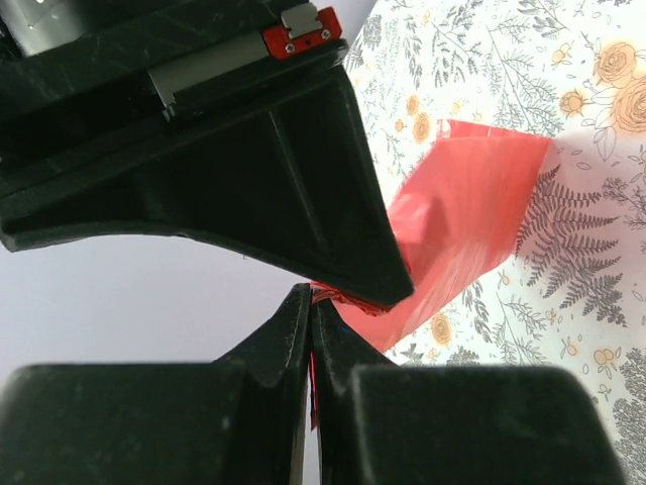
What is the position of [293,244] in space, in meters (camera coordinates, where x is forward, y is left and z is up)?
(0.125, 0.007, 0.001)

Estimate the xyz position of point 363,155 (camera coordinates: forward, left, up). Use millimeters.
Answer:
(124, -15, 28)

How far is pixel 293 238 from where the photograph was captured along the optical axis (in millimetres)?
125

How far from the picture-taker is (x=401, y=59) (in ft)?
1.83

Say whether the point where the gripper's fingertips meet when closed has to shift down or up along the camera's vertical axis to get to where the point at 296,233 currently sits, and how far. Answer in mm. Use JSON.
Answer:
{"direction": "up", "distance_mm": 22}

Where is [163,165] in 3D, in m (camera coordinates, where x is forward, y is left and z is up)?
(0.106, 0.041, 0.022)

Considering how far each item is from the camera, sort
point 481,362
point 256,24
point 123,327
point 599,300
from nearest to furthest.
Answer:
point 256,24 < point 599,300 < point 481,362 < point 123,327

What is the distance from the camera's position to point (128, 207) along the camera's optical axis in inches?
4.11

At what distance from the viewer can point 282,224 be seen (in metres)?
0.12

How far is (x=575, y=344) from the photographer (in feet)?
1.10

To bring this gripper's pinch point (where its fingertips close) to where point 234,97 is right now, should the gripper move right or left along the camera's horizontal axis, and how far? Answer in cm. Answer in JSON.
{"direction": "left", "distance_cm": 1.9}

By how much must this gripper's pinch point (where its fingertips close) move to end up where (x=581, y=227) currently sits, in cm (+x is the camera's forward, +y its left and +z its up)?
(17.8, -22.5, 3.3)

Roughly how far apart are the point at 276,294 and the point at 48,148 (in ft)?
1.89

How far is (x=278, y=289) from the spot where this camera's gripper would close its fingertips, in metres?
0.52

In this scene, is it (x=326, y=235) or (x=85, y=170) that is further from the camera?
(x=326, y=235)

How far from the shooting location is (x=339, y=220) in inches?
5.05

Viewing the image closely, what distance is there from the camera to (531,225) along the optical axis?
0.37 metres

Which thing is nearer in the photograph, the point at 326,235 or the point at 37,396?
the point at 37,396

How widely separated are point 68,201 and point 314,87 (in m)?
0.07

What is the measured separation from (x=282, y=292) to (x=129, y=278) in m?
0.24

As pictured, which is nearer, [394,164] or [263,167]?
[263,167]

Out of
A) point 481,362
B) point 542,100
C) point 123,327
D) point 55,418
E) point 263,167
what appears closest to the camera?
point 55,418

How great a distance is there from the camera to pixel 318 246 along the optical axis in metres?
0.13

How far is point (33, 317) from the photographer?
54.1 centimetres

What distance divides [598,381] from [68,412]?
395mm

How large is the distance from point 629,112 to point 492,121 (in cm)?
13.4

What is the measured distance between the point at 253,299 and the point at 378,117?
1.157ft
